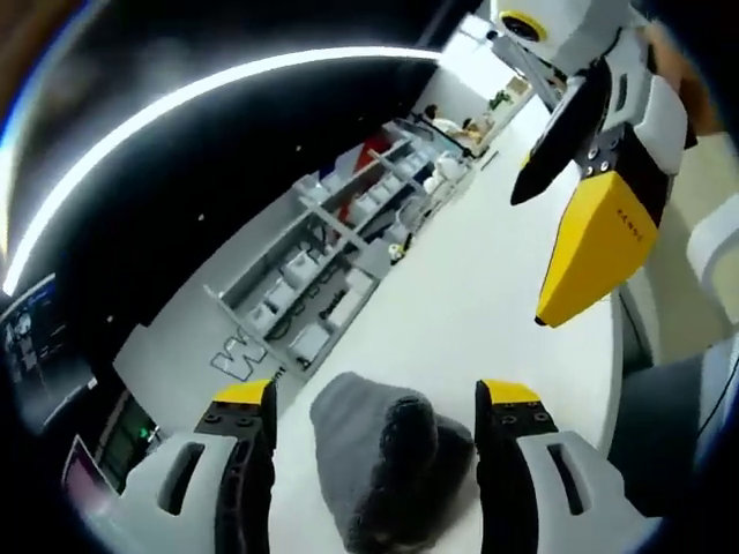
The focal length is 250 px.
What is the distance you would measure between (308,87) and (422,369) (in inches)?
132.33

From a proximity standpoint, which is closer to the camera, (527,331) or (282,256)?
(527,331)

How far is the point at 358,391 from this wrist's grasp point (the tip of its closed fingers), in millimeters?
152

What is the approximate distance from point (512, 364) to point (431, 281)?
355 millimetres

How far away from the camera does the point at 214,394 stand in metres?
2.095

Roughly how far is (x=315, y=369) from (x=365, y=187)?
9.672ft

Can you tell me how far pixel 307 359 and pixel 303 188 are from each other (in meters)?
2.036

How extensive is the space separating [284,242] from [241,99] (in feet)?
5.746

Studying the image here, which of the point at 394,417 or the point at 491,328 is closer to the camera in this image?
the point at 394,417

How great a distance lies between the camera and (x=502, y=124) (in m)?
2.231

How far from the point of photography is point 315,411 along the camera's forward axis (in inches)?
14.83

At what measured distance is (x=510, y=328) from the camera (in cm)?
17.2

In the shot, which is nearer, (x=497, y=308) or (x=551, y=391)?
(x=551, y=391)

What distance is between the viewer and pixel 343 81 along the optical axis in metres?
2.714

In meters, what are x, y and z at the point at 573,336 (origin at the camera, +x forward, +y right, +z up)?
(0.107, 0.118, -0.036)

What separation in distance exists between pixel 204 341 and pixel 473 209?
2979 millimetres

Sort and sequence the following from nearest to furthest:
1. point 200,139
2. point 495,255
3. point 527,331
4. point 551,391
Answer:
point 551,391 → point 527,331 → point 495,255 → point 200,139

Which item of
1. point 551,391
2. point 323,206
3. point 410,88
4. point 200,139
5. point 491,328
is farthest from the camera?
point 410,88

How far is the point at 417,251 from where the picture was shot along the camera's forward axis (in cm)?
100.5

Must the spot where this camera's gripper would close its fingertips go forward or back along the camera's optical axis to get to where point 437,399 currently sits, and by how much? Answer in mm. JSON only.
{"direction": "forward", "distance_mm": 68}

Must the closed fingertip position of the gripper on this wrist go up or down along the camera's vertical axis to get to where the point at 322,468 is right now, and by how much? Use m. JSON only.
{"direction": "down", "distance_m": 0.125}

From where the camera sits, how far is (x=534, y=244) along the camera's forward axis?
8.48 inches

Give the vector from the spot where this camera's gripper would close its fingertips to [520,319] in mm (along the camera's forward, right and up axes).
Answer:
(44, 118, 16)

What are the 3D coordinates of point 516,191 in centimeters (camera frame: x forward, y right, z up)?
(16.6, 11.6, 6.9)

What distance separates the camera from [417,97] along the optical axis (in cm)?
473.4

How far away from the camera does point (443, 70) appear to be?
12.897 feet

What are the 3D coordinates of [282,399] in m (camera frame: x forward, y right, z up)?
(2.392, -1.050, -1.407)
